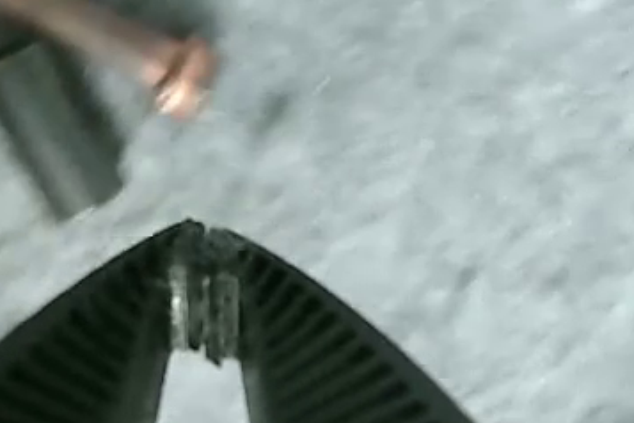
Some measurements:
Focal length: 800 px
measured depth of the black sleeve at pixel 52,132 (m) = 0.15
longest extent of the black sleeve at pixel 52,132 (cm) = 4
